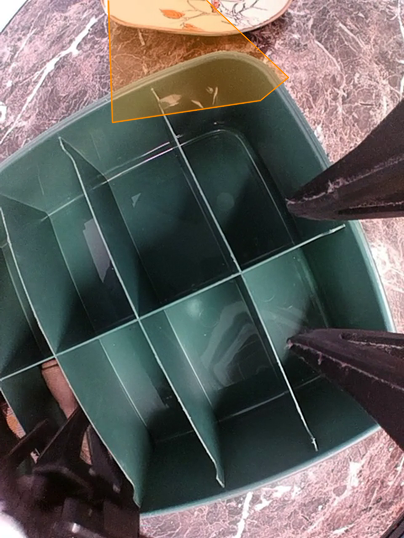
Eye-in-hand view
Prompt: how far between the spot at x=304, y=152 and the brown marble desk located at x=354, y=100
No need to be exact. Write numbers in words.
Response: fourteen centimetres

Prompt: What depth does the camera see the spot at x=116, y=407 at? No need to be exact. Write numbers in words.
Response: nineteen centimetres

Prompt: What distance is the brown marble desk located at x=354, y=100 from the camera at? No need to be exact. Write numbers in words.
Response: twenty centimetres

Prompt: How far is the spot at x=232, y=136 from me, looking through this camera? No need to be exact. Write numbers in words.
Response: twenty-one centimetres

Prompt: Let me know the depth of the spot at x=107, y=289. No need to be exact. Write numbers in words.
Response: twenty-one centimetres

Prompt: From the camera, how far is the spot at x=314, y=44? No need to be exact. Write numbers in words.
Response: twenty-one centimetres

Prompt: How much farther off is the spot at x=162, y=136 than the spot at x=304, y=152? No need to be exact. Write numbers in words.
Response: five centimetres

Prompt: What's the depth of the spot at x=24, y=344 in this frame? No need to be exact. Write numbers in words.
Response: twenty centimetres

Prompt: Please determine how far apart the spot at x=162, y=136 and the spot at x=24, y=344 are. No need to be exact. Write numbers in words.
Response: twenty centimetres

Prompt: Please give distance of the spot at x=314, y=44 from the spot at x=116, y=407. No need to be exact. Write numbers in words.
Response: thirty-seven centimetres

